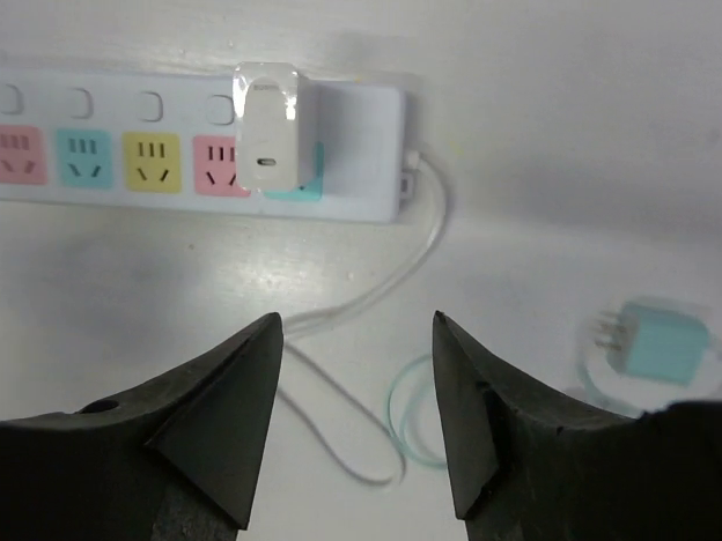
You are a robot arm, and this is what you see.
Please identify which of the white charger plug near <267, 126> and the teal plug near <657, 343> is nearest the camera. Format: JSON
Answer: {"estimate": "white charger plug"}
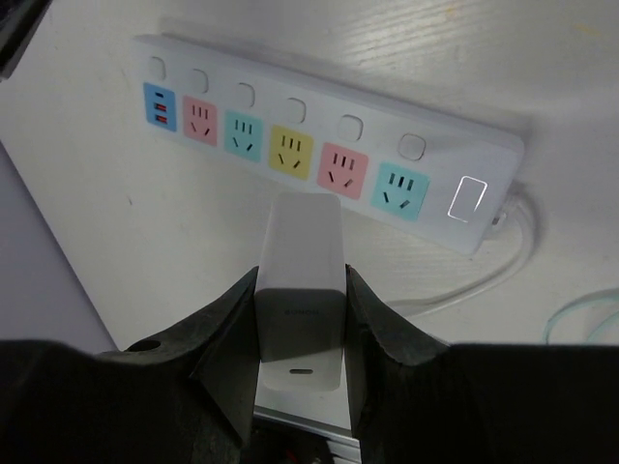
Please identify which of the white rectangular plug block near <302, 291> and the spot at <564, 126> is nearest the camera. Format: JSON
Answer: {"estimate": "white rectangular plug block near <302, 291>"}
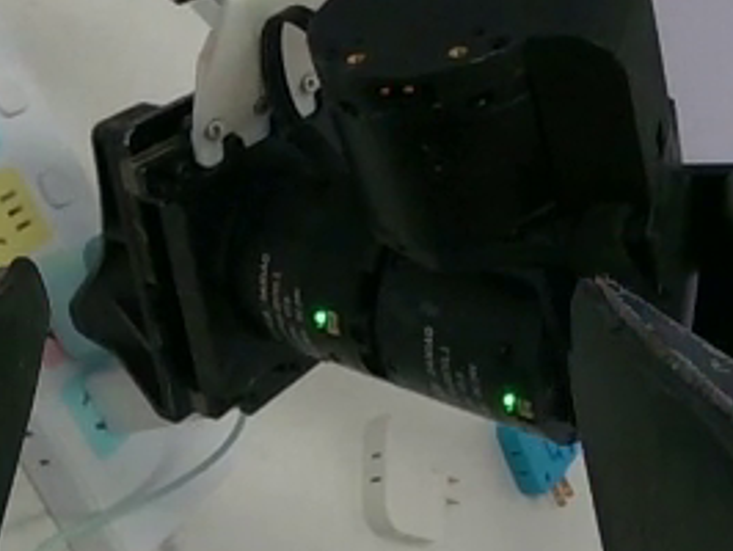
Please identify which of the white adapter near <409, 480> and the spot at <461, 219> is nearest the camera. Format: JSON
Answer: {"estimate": "spot at <461, 219>"}
